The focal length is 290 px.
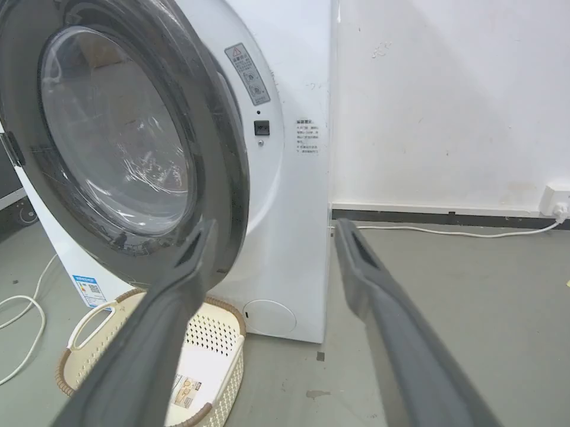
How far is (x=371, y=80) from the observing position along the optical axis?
843mm

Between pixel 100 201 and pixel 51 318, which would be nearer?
pixel 100 201

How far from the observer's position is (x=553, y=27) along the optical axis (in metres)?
0.716

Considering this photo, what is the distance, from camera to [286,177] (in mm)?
437

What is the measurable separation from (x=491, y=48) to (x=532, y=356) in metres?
0.747

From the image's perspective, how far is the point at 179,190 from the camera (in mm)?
525

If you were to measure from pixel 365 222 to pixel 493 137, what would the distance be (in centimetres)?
45.5

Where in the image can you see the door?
(222, 147)

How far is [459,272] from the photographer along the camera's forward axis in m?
0.832

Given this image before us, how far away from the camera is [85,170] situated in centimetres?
52.0

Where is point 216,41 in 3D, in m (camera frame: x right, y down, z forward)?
(-0.091, -0.228, 0.375)

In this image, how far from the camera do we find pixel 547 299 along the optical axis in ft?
2.408

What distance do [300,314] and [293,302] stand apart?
0.037m

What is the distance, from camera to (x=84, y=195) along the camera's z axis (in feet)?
1.682

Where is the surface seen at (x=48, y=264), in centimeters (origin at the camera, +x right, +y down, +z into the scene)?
(-82.5, 17.8, 95.4)

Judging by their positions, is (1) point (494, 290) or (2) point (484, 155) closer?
(1) point (494, 290)

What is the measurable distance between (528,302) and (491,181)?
1.244 feet

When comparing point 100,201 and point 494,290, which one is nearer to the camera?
point 100,201
